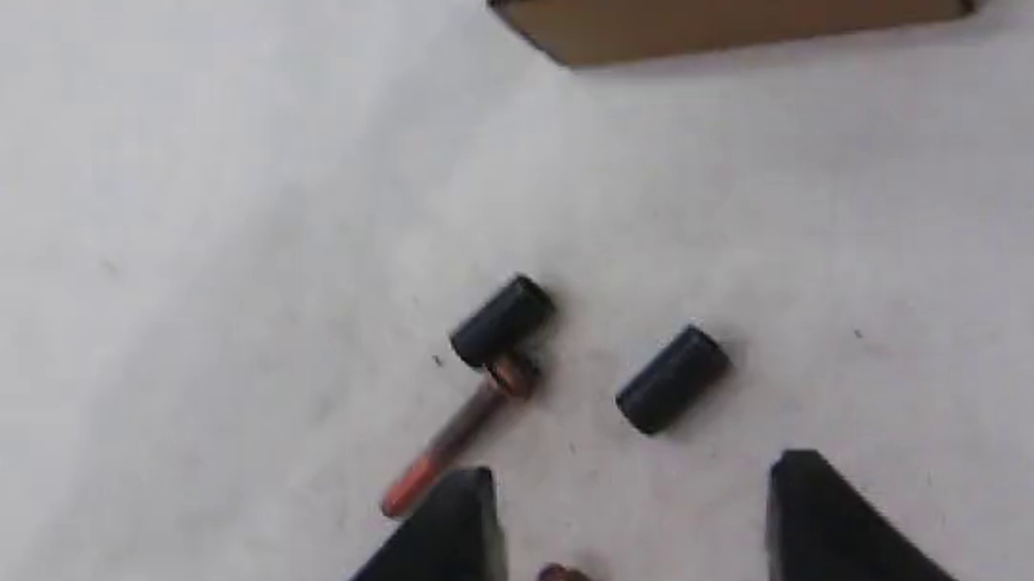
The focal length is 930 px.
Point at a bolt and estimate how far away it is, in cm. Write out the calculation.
Location: (511, 377)
Endpoints: (382, 507), (528, 361)
Span in the image = √((528 - 382)² + (507 - 361)²) = 206 px
True span ≈ 6.1 cm
Depth = focal length · true span / span in the image = 930 · 6.1 / 206 = 27.5 cm
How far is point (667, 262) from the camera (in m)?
0.259
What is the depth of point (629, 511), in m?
0.248
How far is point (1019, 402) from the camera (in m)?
0.219
